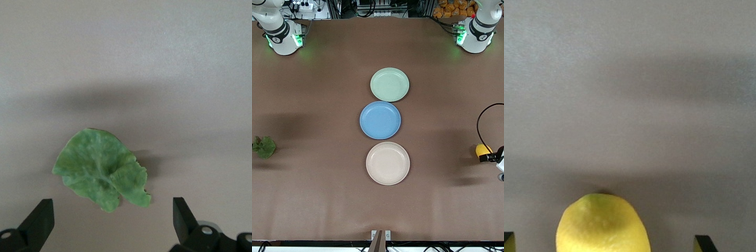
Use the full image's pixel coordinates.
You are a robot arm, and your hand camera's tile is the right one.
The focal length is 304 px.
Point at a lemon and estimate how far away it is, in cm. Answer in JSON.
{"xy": [604, 251], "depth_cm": 18.4}
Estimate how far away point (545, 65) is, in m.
0.219
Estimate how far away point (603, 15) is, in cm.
21.1
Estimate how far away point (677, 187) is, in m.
0.237
